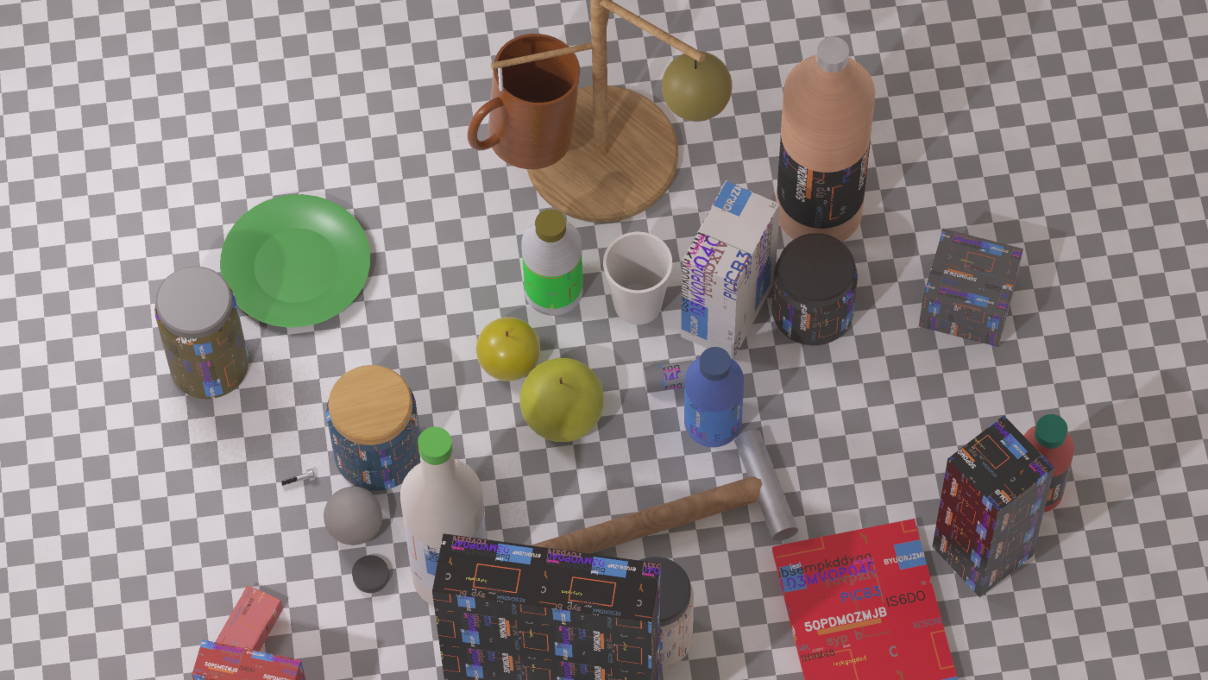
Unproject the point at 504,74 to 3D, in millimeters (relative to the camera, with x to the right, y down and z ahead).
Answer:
(-99, -263, 3604)

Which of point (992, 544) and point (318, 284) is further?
point (318, 284)

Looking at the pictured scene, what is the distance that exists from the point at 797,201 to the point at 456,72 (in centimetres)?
40.8

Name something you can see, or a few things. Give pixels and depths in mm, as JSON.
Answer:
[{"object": "bottle", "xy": [438, 506], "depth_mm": 3308}]

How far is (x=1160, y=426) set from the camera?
3574 millimetres

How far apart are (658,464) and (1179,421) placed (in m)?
0.52

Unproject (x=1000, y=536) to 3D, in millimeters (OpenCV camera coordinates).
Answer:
(369, 183, 3380)

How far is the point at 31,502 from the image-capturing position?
139.81 inches

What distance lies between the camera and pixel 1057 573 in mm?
3506

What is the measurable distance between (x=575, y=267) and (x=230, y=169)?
1.301ft

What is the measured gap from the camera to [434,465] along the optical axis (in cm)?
325.5

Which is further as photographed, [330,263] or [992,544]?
[330,263]

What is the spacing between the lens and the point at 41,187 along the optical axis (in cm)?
370.8

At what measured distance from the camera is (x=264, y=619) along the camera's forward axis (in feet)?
11.38

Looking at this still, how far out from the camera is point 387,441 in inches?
136.38

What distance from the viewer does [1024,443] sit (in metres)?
3.34

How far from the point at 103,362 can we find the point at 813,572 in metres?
0.74
